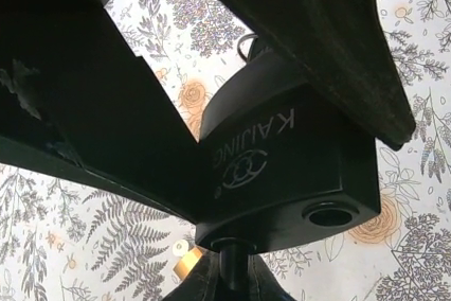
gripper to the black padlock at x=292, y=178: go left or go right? Right.
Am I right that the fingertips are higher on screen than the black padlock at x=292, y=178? No.
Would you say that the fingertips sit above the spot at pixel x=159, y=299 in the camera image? Yes.
